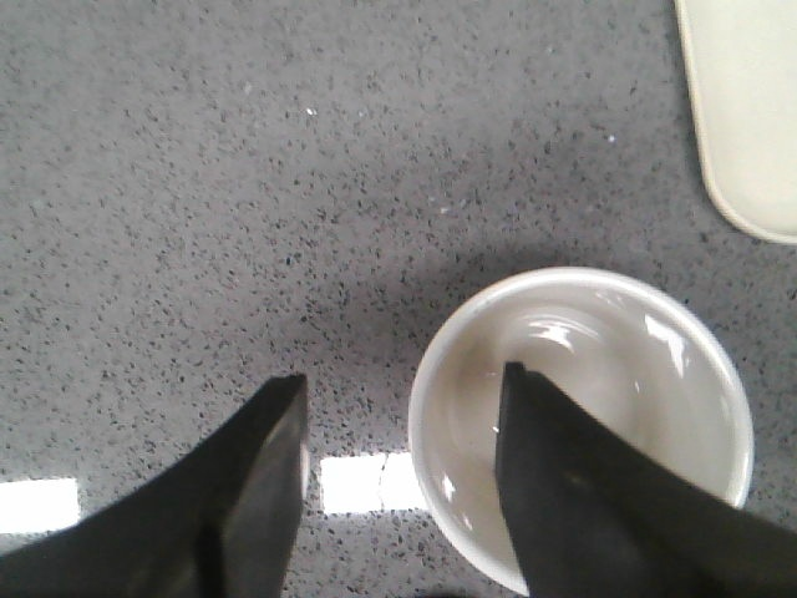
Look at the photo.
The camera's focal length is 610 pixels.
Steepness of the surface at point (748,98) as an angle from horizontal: 0 degrees
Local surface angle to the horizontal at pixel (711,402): 66 degrees
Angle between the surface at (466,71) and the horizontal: 0 degrees
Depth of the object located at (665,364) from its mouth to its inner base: 8.3 cm
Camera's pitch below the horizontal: 80 degrees
